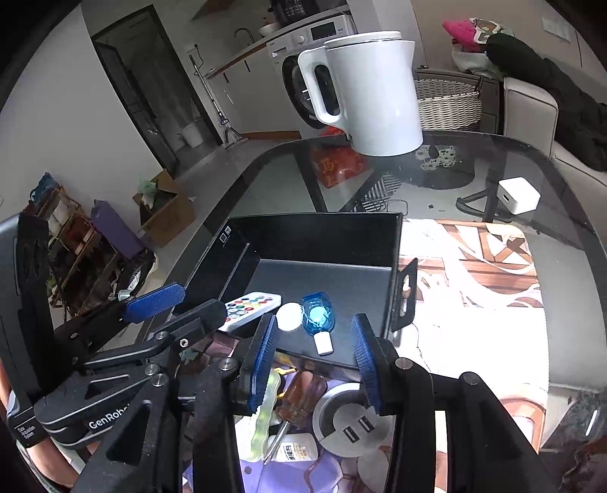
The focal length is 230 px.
From where this photo was taken, how far away is the point at <167, 266>? (in m) Digits only.
Answer:
1.14
Measured from the camera, is the point at <190, 277> farther than the point at <197, 226>? Return a boolean.
Answer:
False
which is nearer, the point at <186, 157> or the point at <197, 80>
Answer:
point at <197, 80>
distance from camera to the point at <380, 438>? (in m) Digits only.
Answer:
0.12
At what distance from the camera does the point at <190, 193> appear? (in m) Digits only.
Answer:
1.70
